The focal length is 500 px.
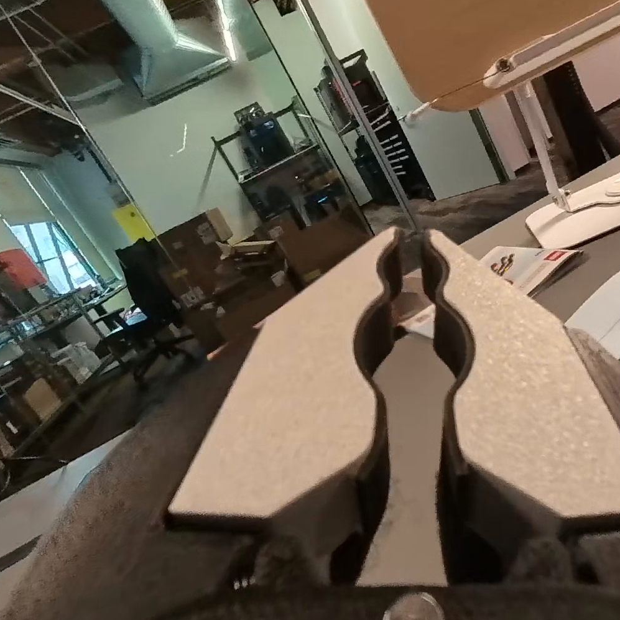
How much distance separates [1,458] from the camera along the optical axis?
138.41 inches

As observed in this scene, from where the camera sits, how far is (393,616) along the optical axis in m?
0.052

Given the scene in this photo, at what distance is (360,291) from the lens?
4.16 inches

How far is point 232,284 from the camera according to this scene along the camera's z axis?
9.507ft

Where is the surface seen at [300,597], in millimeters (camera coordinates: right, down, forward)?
(0, 30, 56)

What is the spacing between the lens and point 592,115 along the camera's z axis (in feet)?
8.433

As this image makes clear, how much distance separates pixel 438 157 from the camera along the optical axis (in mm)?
4620

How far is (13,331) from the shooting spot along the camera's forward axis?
4662mm

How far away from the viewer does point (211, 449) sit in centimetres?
7.8

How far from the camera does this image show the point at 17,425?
153.39 inches

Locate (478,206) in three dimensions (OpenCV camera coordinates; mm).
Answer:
(1395, -848, 3800)
